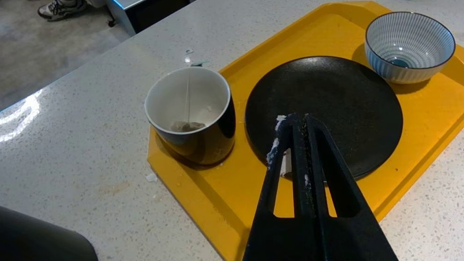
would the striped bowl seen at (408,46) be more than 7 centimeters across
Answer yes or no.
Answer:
Yes
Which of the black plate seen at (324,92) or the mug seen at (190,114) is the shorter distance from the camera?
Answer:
The mug is nearer.
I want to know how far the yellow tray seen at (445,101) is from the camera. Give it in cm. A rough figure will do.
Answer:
Close to 42 centimeters.
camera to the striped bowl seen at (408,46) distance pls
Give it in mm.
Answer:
Its depth is about 454 millimeters.
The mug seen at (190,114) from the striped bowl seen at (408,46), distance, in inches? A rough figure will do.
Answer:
About 13 inches.
